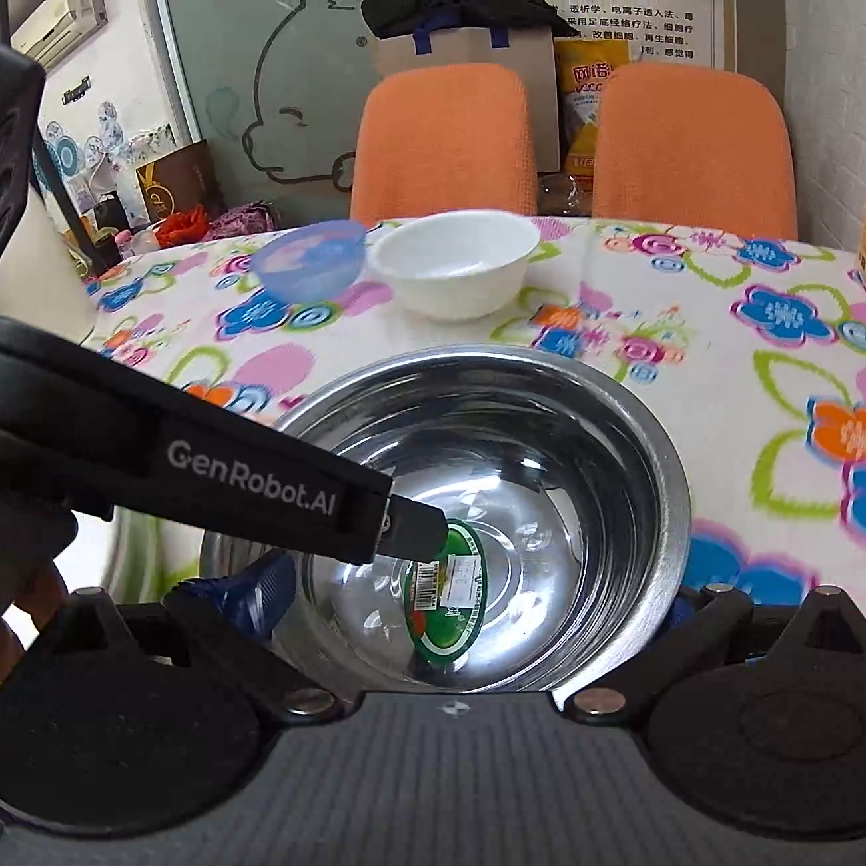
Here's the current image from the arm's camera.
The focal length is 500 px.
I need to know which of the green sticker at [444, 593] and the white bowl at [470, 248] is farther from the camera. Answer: white bowl
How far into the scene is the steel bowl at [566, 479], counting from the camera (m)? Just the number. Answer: 0.160
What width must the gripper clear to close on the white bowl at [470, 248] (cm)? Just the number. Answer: 9.3
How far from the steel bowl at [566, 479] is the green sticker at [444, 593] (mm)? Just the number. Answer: 54
